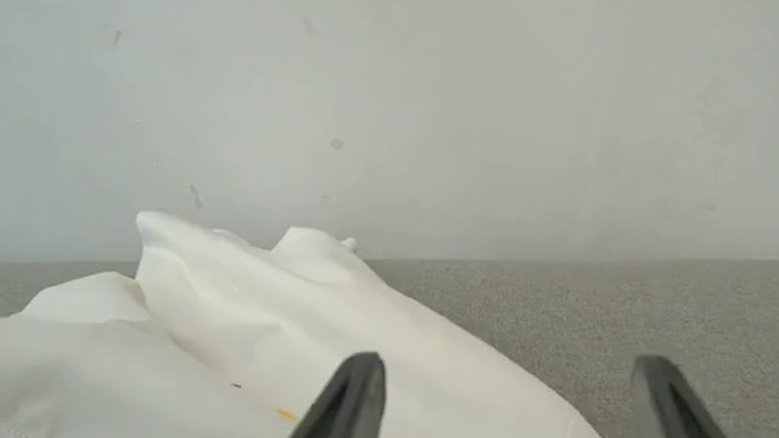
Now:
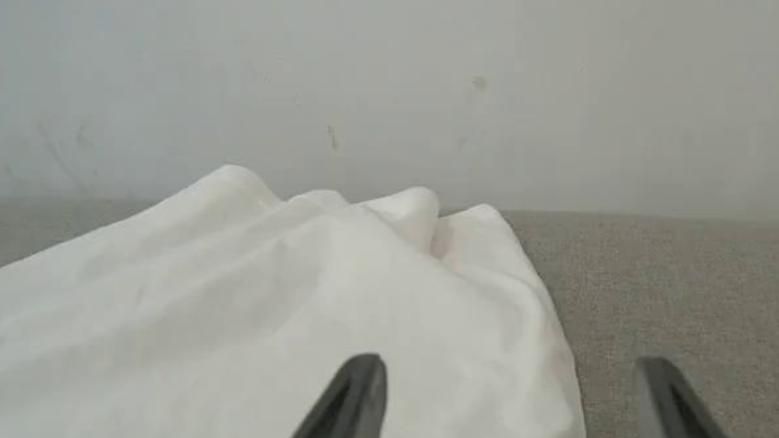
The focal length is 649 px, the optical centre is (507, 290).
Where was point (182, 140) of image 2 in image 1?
[42, 202]
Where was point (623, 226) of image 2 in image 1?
[464, 271]
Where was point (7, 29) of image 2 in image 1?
out of view
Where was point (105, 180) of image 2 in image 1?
out of view
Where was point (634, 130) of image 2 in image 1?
[483, 183]
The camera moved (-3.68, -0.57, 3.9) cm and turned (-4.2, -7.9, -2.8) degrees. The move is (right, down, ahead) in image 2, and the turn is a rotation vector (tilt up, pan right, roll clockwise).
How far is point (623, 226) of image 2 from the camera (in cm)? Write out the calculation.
Same point in image 1: (464, 271)
Lens distortion: small
Corrected for the turn = (464, 271) rotated by (4.2, 7.9, 2.8) degrees = (556, 223)
Disparity in x = 556 - 623 = -67 px
Pixels from centre = 556 - 507 = 49 px
Depth = (focal length * move right - pixels from centre * move ahead) / disparity = (649 * (-3.68) - 49 * 3.9) / (-67) = (-2388.32 - 191.1) / (-67) = -2579.42 / (-67) = 38.5 cm
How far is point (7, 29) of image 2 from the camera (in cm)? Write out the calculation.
Same point in image 1: out of view, so can't triangulate
Depth ≈ 51.4 cm
